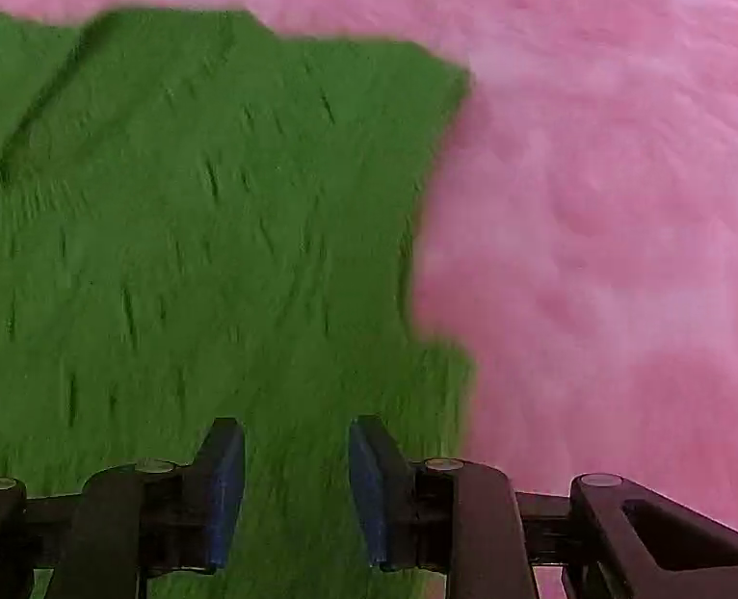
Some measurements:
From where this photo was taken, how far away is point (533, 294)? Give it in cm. That's 22.9 centimetres.
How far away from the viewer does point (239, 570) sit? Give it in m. Somewhere near 0.171 metres.
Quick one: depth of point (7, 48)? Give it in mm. Point (7, 48) sits about 339 millimetres away.
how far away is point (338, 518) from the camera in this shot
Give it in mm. It's about 179 millimetres away.
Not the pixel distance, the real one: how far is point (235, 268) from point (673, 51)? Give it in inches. About 9.4 inches.
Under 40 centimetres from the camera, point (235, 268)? Yes.
